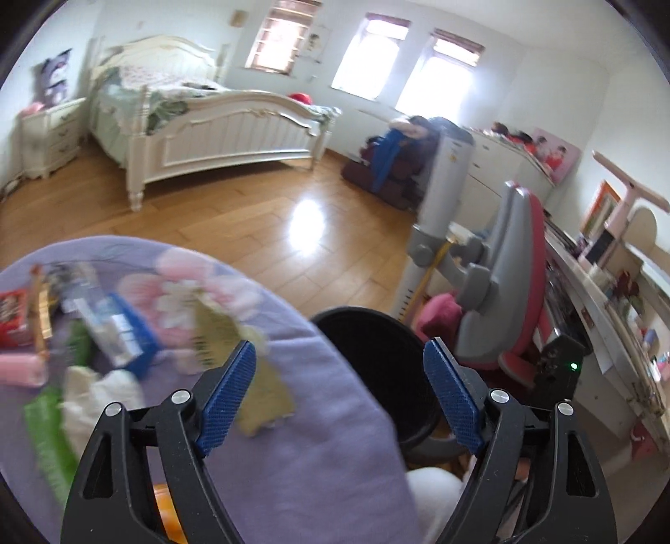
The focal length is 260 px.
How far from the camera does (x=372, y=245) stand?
1.737 m

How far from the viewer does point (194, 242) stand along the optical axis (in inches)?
43.77

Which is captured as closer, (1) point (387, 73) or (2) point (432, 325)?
(2) point (432, 325)

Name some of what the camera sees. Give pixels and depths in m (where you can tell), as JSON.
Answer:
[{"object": "purple flowered cloth", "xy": [327, 440], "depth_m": 0.185}, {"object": "desk", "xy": [603, 312]}, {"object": "yellow cable", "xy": [430, 273]}, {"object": "white bed", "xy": [210, 126], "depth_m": 1.239}, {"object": "red packet", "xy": [13, 314]}, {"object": "yellow wrapper", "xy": [266, 392], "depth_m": 0.184}]

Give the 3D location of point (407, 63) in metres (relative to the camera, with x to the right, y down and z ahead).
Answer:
(0.913, -2.773, 2.371)

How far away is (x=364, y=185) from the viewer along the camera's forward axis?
2522 millimetres

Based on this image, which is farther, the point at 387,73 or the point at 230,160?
the point at 387,73

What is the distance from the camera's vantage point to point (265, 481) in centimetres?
14.5

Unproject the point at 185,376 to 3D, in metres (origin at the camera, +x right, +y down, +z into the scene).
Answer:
(-0.129, 0.083, 0.183)

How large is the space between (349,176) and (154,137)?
6.545ft

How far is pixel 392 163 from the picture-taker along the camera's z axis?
2.282 m

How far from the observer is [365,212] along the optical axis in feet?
7.082

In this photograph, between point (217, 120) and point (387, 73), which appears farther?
point (387, 73)

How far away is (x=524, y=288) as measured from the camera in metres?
0.363

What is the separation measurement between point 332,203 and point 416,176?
1367 mm

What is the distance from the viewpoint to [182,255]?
0.273 m

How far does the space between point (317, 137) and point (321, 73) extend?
1.645 metres

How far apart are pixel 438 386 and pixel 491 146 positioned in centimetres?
229.1
